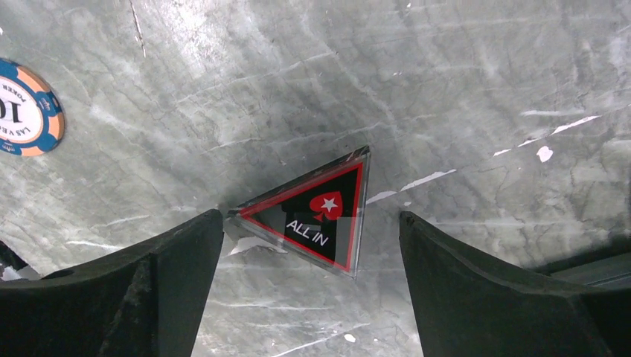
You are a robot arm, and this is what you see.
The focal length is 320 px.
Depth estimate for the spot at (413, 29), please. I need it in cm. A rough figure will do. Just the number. 12
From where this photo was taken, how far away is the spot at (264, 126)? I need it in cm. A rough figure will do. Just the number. 13
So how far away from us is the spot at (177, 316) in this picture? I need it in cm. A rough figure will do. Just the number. 10
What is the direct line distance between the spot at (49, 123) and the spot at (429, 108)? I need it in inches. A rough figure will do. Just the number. 6
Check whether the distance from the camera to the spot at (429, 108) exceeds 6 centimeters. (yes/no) Yes
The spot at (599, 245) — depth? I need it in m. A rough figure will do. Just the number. 0.16
